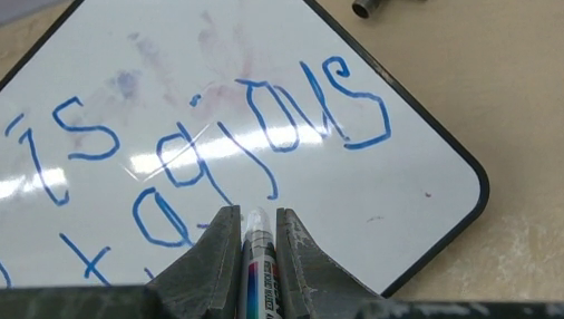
Guess how far the point at (483, 42) is from the lens. (Unit: centimetres) Round it. Say it as you would aloud.
Answer:
Thirty-nine centimetres.
How much distance lies between the point at (3, 25) and the point at (379, 196), point to point? (Unit: centimetres) Round it. Say it as you would aloud.
Answer:
Eighty-one centimetres.
How big is the depth gap between the point at (3, 25) and the point at (239, 26)? (Unit: centimetres) Round it. Say it as you would aloud.
Answer:
Fifty-one centimetres.
Work out whether the point at (175, 269) or the point at (379, 196) is the more distant one.
Answer:
The point at (379, 196).
Tell me how far it is between the point at (483, 42) and the point at (463, 23). (Unit: centimetres) Round it. Say it as you would aloud.
Answer:
Three centimetres.
